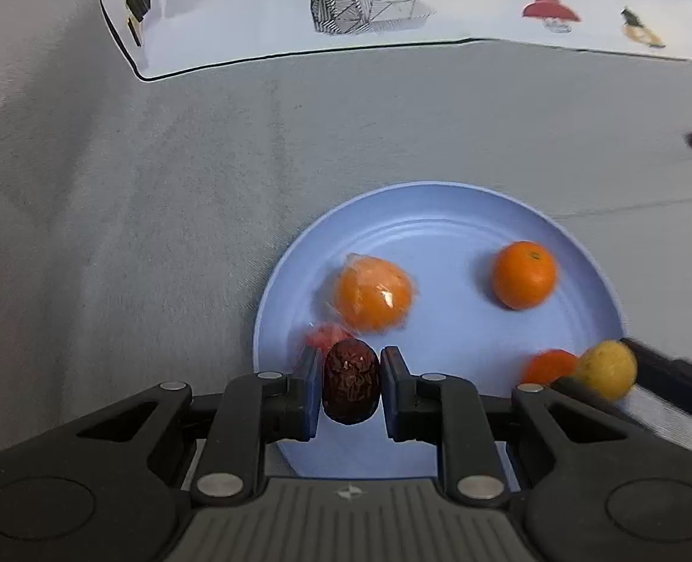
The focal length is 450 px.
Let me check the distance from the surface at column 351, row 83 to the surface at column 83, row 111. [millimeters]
Just about 218 millimeters.

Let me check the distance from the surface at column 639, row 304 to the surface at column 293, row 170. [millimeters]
Just about 255 millimeters.

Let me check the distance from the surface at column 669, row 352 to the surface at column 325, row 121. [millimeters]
Just about 299 millimeters.

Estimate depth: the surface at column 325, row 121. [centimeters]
I'd say 32.4 centimeters.

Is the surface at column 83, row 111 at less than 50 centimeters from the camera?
yes

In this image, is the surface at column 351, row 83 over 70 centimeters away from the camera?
no

